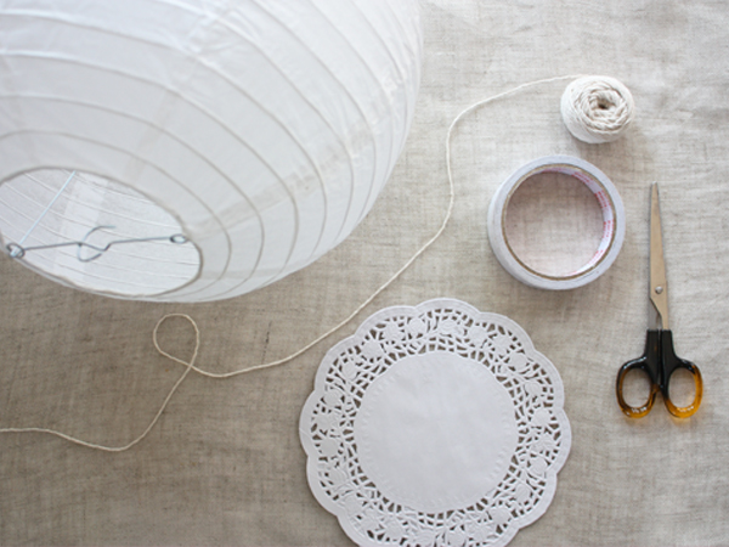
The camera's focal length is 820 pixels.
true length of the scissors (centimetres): 16.5
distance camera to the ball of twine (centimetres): 59.5
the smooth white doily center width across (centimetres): 11.3
